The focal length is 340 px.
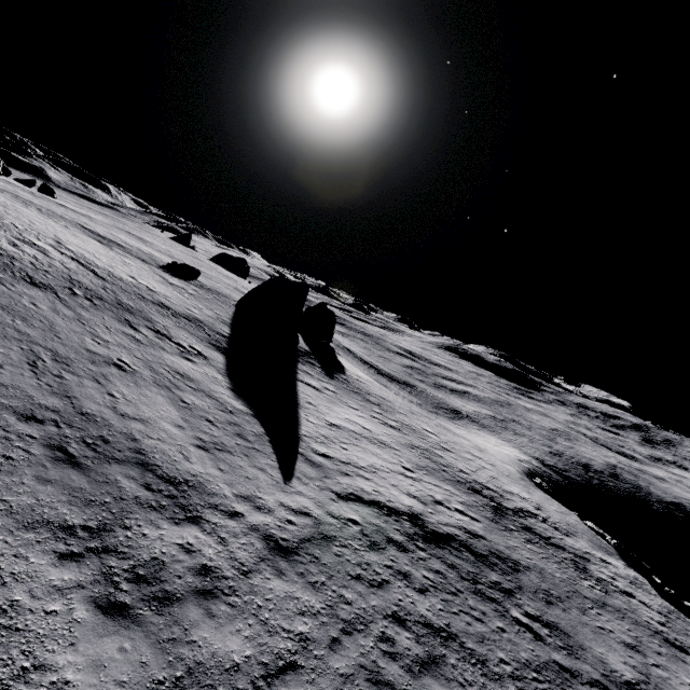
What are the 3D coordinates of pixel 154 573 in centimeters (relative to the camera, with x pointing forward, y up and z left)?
(732, -484, 404)

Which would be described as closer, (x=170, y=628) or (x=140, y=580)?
(x=170, y=628)

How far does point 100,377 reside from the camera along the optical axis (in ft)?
40.2

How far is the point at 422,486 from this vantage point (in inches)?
711

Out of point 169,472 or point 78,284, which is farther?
point 78,284

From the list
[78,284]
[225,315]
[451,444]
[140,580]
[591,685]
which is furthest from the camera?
[225,315]

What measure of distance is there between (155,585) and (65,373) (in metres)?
7.85

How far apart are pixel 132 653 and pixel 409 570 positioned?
8.16 m

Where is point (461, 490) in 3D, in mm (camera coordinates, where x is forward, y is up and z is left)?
(20312, -8538, -6887)

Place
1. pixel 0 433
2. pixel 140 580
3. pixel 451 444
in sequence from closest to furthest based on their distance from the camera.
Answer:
pixel 140 580
pixel 0 433
pixel 451 444

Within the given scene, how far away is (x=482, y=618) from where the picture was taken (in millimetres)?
10852

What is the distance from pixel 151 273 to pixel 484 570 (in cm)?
3231

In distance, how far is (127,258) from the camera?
1235 inches

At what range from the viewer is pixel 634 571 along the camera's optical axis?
22.1 meters

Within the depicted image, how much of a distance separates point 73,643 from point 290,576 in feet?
15.2

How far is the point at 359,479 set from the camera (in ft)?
51.6

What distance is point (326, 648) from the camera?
7.59 m

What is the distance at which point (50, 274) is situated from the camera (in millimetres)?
17250

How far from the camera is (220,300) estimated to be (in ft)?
120

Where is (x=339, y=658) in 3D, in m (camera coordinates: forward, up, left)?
(7.53, -6.83, 0.13)

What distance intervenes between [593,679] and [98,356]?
65.9 ft

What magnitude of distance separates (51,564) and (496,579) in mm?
14129

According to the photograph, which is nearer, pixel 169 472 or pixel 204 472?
pixel 169 472
